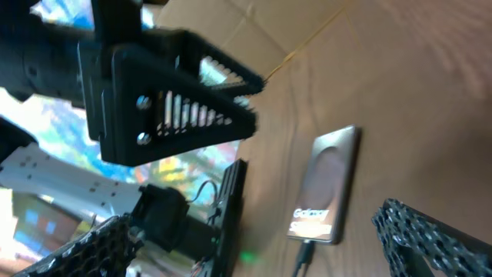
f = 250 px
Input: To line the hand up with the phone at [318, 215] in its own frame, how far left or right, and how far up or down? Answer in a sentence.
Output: It's 0.089 metres to the right and 0.140 metres down.
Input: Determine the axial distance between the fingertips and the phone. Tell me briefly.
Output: 0.163 metres ahead.
